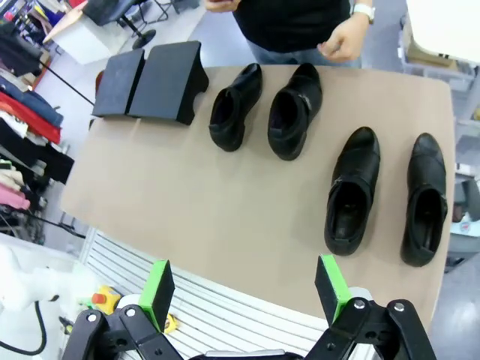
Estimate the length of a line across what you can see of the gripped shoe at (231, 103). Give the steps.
Real size ≈ 8.7 cm
Edges: (216, 97), (249, 110)
Apparent size = √((249 − 216)² + (110 − 97)²) = 35 px
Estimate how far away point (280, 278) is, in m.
0.525
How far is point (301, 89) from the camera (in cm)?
57.9
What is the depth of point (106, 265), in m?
0.882
